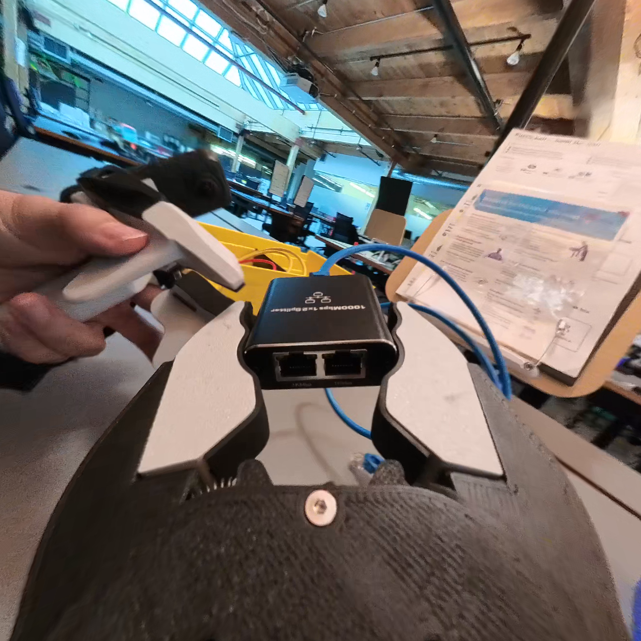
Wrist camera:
Query: I need to know: is pixel (78,261) nearer the camera than pixel (149,442) is? Yes or no?
Result: No.
Query: Compared to pixel (586,49), how much farther from the lens is pixel (638,120), in centimeters?
Result: 64.6
Query: How far away from the viewer does pixel (597,232) sit, in centimeters?
Result: 41.6
Query: What distance is pixel (565,453) from the camera at, in centimeters?
Result: 41.2
Query: Pixel (582,286) is how far from the camera, in centimeters?
Result: 39.9
